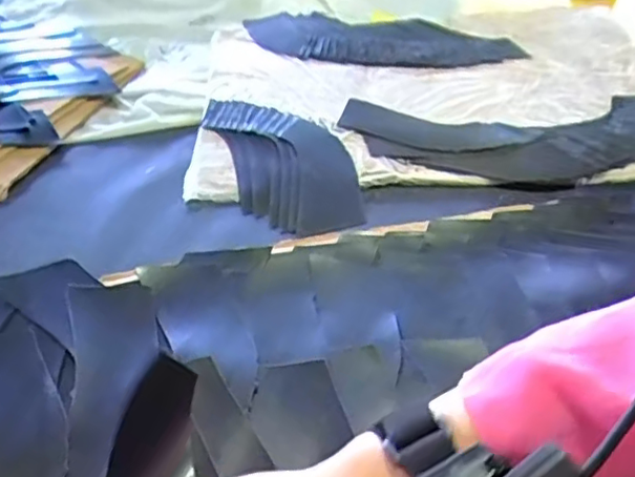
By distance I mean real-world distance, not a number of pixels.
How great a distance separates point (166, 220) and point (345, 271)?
18.0 cm

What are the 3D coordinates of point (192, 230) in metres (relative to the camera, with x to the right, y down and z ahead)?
(-0.103, -0.006, 0.545)

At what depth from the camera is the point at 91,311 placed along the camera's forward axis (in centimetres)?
44.1

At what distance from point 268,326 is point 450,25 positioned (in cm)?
53.3

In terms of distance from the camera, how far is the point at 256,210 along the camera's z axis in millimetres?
551

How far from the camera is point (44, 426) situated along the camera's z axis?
14.72 inches

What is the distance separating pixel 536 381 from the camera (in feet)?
0.88

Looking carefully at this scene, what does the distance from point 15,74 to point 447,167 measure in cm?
49.7

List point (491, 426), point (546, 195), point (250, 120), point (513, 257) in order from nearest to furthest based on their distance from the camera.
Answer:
point (491, 426), point (513, 257), point (546, 195), point (250, 120)

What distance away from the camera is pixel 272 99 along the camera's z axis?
2.273 feet

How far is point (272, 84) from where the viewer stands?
71.0 cm

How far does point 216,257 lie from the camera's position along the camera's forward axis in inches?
19.21

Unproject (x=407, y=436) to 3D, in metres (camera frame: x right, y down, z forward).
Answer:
(0.038, 0.082, 0.270)

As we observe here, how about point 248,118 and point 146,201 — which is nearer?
point 146,201

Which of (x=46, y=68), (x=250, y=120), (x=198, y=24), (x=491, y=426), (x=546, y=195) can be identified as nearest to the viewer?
(x=491, y=426)

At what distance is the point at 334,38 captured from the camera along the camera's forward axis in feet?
2.60

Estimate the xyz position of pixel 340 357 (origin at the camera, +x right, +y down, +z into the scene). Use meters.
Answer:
(0.014, 0.074, 0.405)

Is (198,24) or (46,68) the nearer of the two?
(46,68)

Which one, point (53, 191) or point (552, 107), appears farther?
point (552, 107)

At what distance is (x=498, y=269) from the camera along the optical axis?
472 mm

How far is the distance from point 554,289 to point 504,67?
0.33 meters

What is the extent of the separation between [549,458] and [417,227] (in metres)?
0.30

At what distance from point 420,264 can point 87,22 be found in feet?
2.08
